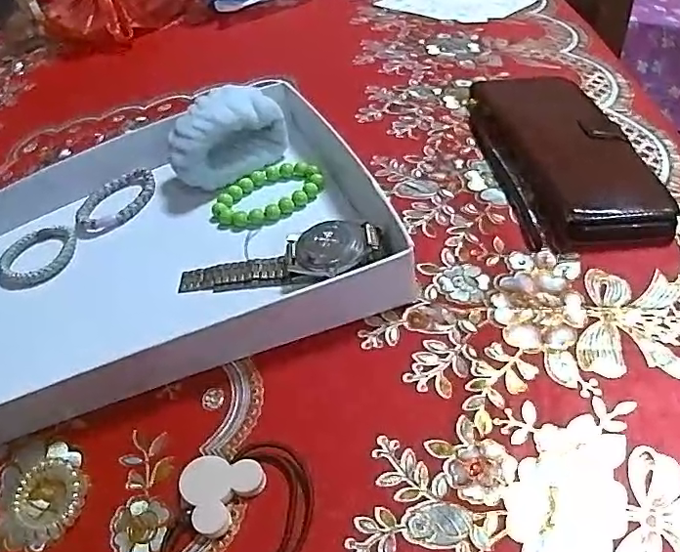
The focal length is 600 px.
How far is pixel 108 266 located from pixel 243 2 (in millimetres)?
437

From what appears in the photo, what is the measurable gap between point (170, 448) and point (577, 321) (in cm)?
20.3

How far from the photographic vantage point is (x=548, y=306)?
0.944 feet

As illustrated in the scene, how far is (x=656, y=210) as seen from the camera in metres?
0.307

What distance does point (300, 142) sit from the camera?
412mm

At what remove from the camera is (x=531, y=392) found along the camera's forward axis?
25.4cm

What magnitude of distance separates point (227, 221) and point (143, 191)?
3.02 inches

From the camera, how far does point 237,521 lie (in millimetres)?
224

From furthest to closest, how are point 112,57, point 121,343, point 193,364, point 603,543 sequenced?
point 112,57, point 121,343, point 193,364, point 603,543

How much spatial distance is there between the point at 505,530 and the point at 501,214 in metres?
0.185

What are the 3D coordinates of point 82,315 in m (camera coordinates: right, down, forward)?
(-0.145, 0.019, 0.322)

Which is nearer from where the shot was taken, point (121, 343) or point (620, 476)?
point (620, 476)

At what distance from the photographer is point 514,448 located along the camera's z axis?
0.773 feet

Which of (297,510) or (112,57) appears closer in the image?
(297,510)

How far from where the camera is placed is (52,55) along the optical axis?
718 millimetres

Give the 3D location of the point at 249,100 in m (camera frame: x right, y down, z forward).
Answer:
(-0.051, -0.114, 0.375)

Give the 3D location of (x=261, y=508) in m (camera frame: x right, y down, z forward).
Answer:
(-0.030, 0.093, 0.227)

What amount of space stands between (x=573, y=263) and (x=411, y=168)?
121 millimetres

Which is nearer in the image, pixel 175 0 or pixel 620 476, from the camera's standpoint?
pixel 620 476

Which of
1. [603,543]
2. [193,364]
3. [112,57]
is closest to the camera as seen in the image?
[603,543]

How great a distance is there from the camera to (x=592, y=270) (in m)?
0.304

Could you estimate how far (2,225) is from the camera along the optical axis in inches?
15.74

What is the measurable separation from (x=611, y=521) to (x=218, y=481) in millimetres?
163
